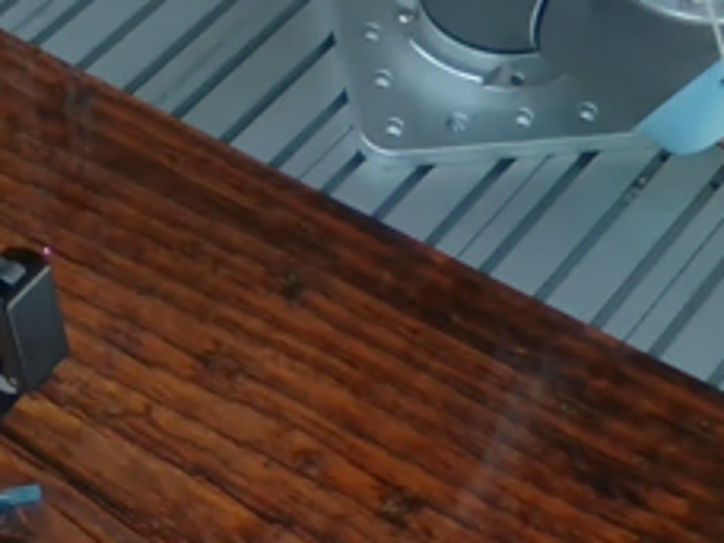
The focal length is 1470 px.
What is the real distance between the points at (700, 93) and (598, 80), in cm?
7.3
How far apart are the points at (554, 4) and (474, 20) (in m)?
0.078
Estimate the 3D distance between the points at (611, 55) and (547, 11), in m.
0.053
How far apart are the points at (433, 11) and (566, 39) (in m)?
0.119
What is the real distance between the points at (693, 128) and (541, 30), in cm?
11.9
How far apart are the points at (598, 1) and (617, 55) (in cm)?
3.4
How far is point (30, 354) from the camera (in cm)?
57.9
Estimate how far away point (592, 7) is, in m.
0.884
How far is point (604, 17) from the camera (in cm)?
87.2
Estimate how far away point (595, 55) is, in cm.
89.6
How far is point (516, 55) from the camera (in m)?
0.988
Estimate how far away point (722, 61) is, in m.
0.844
